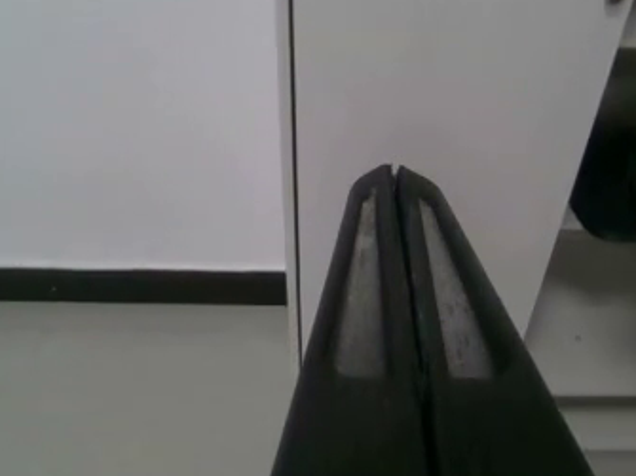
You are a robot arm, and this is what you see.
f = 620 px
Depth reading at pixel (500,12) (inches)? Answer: 16.1 inches, roughly.
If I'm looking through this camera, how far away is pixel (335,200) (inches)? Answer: 19.9 inches.
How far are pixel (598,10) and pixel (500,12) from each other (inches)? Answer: I get 2.7 inches.
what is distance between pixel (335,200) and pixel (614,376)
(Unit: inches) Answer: The distance is about 17.7 inches.
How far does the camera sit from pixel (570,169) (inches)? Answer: About 19.6 inches.
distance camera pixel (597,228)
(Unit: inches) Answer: About 23.7 inches from the camera.
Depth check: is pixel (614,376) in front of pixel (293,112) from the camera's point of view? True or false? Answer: false
